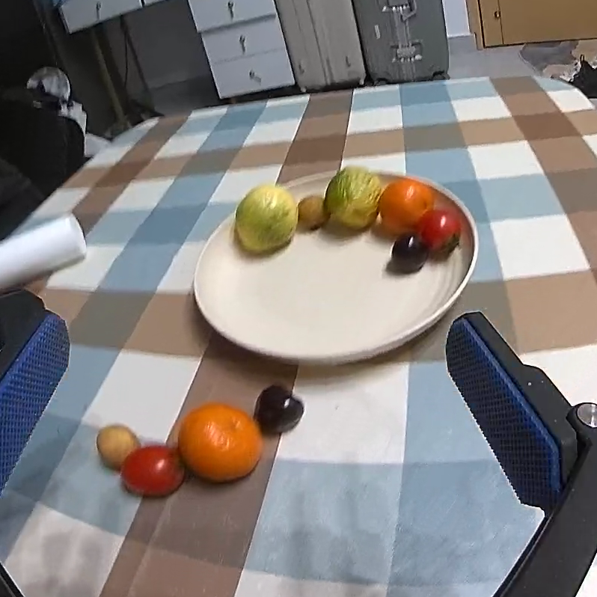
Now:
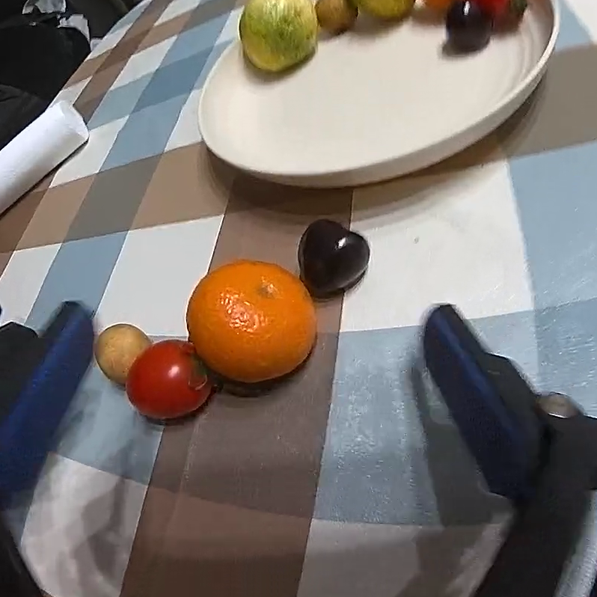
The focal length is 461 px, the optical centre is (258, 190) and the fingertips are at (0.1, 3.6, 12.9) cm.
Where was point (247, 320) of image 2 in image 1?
[222, 443]
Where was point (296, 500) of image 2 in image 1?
[233, 557]
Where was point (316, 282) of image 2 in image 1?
[264, 424]
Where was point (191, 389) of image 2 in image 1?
[171, 479]
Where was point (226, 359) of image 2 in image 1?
[202, 464]
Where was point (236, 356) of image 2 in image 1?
[210, 463]
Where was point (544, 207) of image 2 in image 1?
[426, 400]
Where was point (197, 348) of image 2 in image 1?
[182, 453]
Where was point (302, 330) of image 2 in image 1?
[252, 453]
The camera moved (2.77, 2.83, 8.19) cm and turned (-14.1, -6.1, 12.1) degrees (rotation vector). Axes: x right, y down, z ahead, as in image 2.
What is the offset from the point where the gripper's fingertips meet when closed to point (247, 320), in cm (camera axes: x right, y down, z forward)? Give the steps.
Match in image 1: (222, 443)
Lens distortion: large, but it mostly cancels out here
Without the rotation = (222, 443) rotated by (14.1, 6.1, -12.1) degrees = (310, 308)
Parallax in x = 310 − 247 = 63 px
Pixels from centre = 310 − 258 = 52 px
Depth = (focal length × move right − pixels from centre × move ahead) ÷ parallax = (461 × 2.77 − 52 × 8.19) ÷ 63 = (1276.97 − 425.88) ÷ 63 = 851.09 ÷ 63 = 13.5 cm
Right of the camera ≈ -0.3 cm
Down from the camera ≈ 4.0 cm
From the fingertips = (right, down, depth) − fingertips = (-0.3, 4.0, 13.5) − (0.1, 3.6, 12.9) = (-0.4, 0.4, 0.6) cm
Between the fingers? maybe
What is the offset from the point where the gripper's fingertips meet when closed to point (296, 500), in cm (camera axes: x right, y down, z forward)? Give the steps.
Match in image 1: (233, 557)
Lens distortion: too large to triangulate
Depth ≈ 11.8 cm
Right of the camera ≈ 1.2 cm
Down from the camera ≈ 9.5 cm
From the fingertips = (right, down, depth) − fingertips = (1.2, 9.5, 11.8) − (0.1, 3.6, 12.9) = (1.1, 5.9, -1.1) cm
Between the fingers? no
